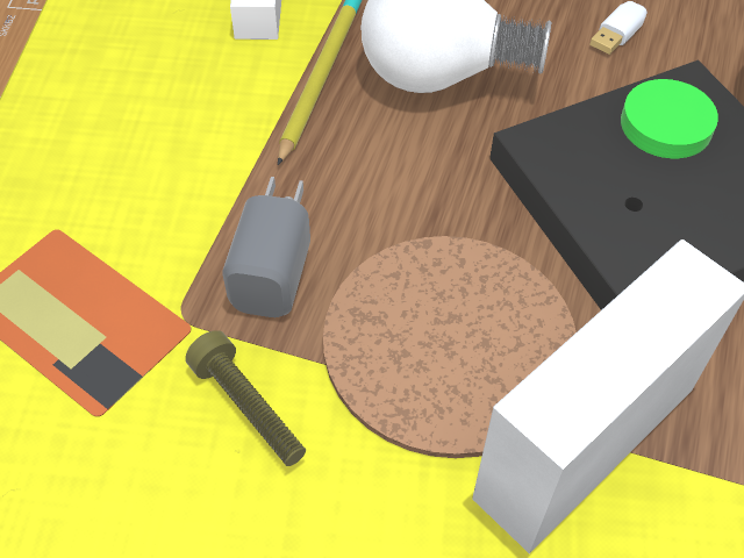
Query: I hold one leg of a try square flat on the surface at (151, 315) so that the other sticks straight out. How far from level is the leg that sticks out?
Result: 90°
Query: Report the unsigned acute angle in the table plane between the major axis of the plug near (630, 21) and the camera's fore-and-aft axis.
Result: 38°
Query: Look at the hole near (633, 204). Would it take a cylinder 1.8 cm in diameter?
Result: No
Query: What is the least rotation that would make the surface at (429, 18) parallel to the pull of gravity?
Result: 51°
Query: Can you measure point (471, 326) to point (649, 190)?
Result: 10.3 cm
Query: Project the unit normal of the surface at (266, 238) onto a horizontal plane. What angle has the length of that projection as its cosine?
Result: 90°
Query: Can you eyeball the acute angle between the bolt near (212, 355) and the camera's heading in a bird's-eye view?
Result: 40°
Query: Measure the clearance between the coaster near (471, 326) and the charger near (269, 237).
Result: 1.5 cm
